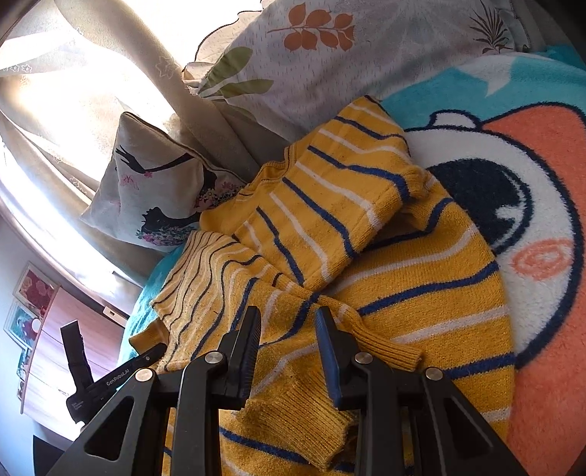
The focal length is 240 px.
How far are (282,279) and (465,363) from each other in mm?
121

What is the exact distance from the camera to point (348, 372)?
0.070 meters

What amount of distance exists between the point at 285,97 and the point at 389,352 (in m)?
0.301

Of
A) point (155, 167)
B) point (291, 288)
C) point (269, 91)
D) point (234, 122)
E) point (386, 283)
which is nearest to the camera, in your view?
point (386, 283)

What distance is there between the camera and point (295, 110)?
29.0cm

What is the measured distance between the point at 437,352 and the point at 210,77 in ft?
1.185

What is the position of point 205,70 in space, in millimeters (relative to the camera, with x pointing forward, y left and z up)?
(249, 118, 234)

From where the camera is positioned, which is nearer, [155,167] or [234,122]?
[155,167]

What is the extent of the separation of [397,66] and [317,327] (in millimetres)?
290

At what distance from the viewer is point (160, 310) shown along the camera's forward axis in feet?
0.922

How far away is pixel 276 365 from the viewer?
10.8cm

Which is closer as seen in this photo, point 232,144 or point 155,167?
point 155,167

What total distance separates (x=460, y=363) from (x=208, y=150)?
18.01 inches

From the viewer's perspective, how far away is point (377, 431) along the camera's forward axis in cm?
4.2

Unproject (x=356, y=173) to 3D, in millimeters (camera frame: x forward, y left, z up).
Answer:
(157, -45, 46)

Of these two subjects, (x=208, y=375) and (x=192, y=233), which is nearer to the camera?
(x=208, y=375)

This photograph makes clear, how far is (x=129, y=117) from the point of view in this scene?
251mm

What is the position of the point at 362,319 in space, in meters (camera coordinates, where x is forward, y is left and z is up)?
(0.113, -0.036, -0.042)

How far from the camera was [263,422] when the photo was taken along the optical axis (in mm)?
90

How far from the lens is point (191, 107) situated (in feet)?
1.076

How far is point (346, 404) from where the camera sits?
61mm

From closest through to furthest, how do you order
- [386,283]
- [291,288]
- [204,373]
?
[204,373], [386,283], [291,288]

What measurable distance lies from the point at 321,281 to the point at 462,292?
8.1 cm
